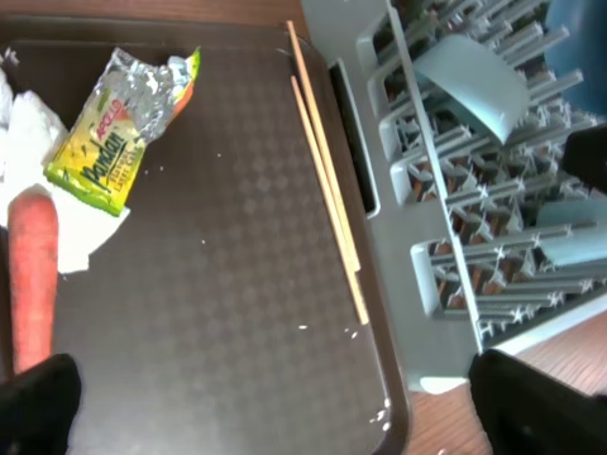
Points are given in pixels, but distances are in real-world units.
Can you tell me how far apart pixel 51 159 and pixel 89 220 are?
0.149 feet

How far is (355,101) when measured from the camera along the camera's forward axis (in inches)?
14.91

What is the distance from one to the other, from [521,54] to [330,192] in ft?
0.969

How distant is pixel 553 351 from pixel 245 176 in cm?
43.0

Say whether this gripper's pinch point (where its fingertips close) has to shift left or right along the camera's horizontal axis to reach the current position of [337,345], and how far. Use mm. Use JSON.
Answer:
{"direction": "right", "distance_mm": 36}

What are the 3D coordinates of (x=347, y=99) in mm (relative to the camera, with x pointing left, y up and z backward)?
(-40, 120, -386)

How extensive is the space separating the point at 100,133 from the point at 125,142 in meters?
0.019

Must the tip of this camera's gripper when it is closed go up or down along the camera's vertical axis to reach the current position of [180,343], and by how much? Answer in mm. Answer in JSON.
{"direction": "down", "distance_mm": 52}

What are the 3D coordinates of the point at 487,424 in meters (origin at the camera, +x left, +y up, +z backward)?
(-0.040, -0.043, -0.092)

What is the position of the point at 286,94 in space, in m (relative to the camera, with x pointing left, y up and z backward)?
(0.016, 0.125, -0.383)

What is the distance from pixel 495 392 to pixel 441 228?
249mm

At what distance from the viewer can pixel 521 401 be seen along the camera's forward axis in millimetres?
80

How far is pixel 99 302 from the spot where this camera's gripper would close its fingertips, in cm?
22.7

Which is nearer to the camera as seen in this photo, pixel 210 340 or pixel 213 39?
pixel 210 340

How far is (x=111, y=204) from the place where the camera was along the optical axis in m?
0.279

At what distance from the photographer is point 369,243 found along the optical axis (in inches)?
15.26

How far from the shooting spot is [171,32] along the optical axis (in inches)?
13.16

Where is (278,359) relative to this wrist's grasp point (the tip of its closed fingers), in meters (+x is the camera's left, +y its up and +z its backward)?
(0.013, -0.074, -0.240)

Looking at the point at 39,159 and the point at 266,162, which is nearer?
the point at 39,159

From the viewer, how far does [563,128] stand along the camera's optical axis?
44.6 cm

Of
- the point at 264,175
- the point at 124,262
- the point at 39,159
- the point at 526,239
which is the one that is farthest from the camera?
the point at 526,239

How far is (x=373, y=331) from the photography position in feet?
1.257

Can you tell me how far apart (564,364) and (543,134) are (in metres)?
0.279

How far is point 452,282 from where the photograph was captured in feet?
1.104

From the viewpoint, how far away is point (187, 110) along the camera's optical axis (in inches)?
13.12

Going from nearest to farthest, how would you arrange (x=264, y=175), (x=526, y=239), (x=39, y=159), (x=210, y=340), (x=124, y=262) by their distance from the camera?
(x=39, y=159)
(x=124, y=262)
(x=210, y=340)
(x=264, y=175)
(x=526, y=239)

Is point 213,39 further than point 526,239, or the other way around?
point 526,239
